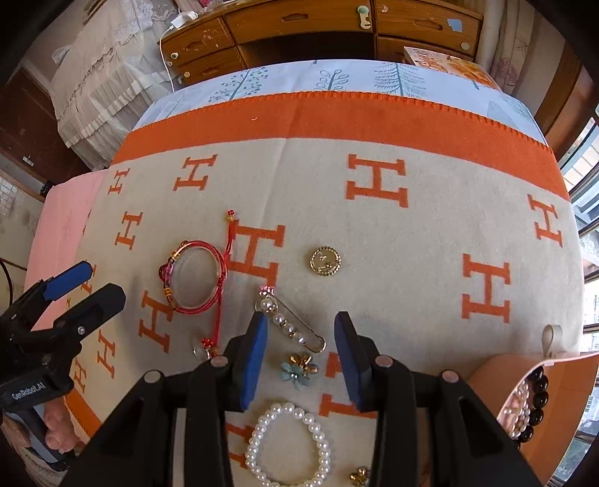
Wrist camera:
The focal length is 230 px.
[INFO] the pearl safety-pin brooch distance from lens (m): 0.150
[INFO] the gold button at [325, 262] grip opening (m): 0.020
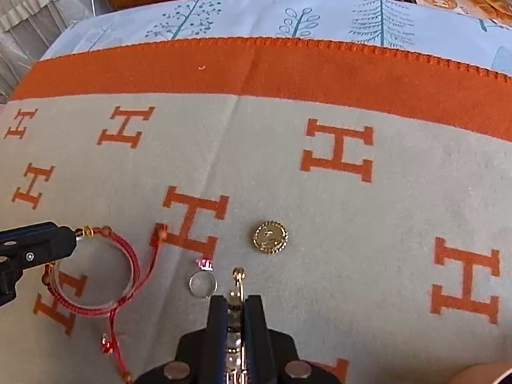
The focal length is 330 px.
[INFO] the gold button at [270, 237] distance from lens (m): 0.189
